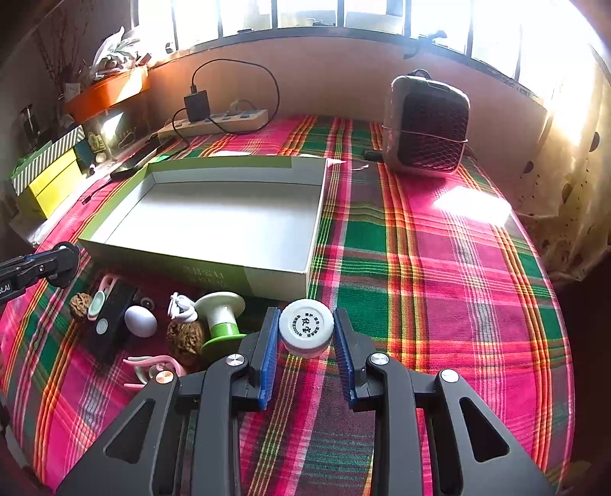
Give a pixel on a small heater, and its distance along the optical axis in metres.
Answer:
(427, 126), 0.220 metres

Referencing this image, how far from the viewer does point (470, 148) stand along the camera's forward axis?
1.339 feet

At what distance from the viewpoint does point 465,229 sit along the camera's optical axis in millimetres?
212

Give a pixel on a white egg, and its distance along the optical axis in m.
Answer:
(140, 321), 0.126 m

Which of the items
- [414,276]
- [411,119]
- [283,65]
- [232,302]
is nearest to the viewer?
[232,302]

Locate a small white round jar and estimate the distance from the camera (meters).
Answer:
(306, 327), 0.107 meters

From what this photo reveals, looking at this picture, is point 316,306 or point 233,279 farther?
point 233,279

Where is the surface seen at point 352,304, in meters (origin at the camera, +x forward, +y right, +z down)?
(0.159, 0.034, 0.034)

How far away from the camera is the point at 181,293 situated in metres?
0.163

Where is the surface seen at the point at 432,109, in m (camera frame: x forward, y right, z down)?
(0.205, 0.150, -0.171)

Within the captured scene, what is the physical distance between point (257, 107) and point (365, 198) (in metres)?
0.411

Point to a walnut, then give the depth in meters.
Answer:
(185,340), 0.117 meters

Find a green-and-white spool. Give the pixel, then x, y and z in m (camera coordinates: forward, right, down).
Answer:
(221, 320), at (0.121, -0.045, 0.036)

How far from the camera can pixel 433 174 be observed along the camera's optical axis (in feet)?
0.885

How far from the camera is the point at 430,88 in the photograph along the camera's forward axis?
0.623 feet

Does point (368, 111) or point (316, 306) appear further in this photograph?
point (368, 111)

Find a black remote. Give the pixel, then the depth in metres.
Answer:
(110,324), 0.120 metres

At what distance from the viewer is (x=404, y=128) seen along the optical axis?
229 millimetres

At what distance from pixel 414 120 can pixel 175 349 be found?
1.027 feet

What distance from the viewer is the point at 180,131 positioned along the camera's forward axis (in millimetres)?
408

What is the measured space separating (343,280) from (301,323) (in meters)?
0.071

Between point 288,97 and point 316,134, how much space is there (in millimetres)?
172

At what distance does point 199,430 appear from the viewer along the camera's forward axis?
4.3 cm
